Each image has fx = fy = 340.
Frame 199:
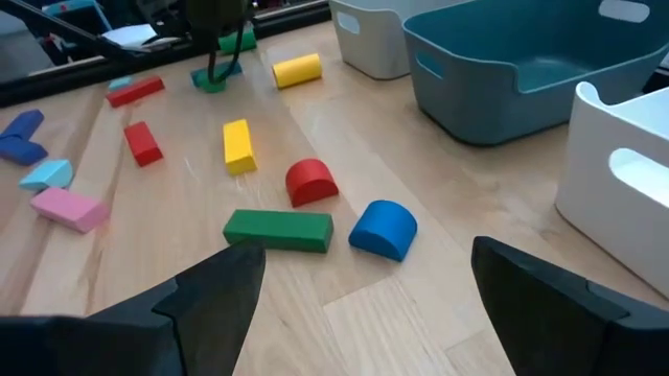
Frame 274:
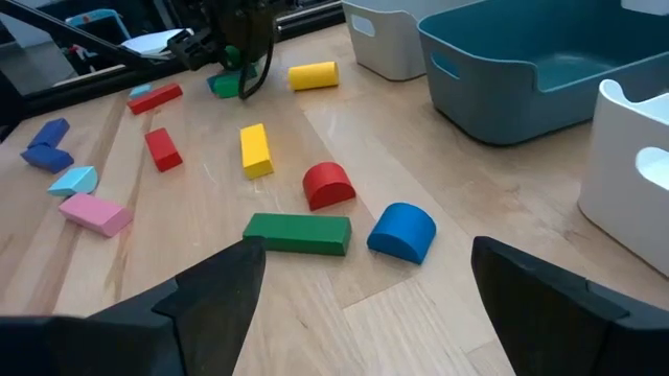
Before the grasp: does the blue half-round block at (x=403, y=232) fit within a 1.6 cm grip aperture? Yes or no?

no

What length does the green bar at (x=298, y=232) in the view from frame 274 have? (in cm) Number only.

7.6

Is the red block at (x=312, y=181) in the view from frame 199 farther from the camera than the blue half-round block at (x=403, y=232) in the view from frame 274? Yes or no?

yes

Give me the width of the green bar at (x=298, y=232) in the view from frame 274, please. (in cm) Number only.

2.6

